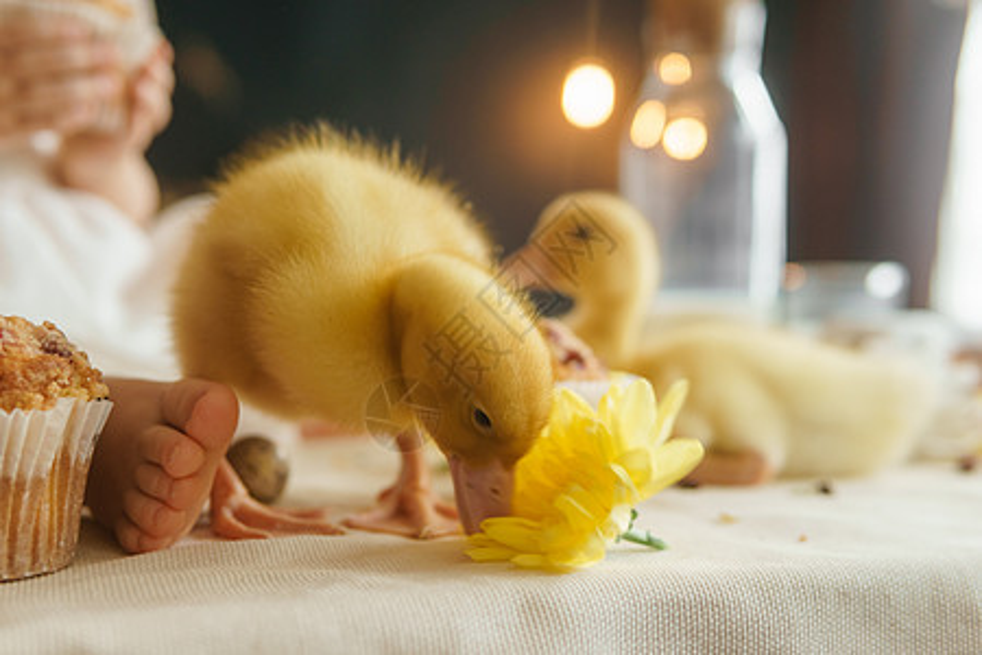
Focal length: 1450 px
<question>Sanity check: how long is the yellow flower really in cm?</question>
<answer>6.0 cm</answer>
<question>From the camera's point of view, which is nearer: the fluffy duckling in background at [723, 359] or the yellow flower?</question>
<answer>The yellow flower</answer>
